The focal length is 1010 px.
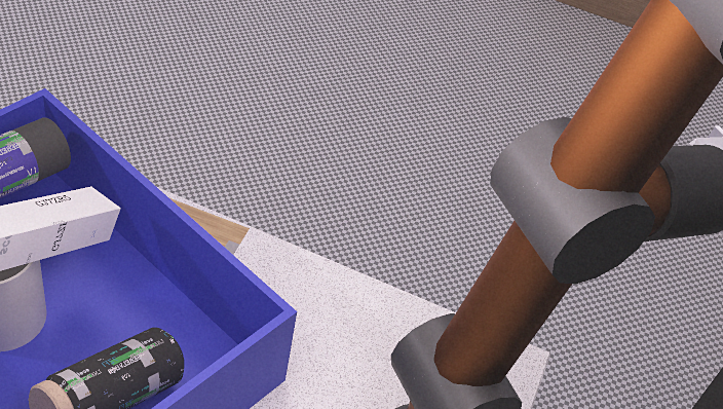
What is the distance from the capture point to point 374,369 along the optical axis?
106.5cm

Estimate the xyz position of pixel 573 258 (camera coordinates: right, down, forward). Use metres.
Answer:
(0.148, 0.038, 0.709)

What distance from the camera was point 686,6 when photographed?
60.5cm

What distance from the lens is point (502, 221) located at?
225.2 cm

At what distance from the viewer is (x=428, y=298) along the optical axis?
2.07 m

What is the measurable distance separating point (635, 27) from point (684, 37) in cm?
4.2

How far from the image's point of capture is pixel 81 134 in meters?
1.07

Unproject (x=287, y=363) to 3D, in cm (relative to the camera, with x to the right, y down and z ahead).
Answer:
(-7.5, 16.0, 101.3)

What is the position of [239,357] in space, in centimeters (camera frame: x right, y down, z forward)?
(-11.1, 13.9, 91.4)

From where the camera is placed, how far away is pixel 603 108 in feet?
2.19

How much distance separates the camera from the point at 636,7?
278.3 centimetres

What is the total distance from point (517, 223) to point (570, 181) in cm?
6.0

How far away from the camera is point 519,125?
247.9cm

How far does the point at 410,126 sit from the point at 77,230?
151.9 cm

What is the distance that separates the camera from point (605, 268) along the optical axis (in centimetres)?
74.2
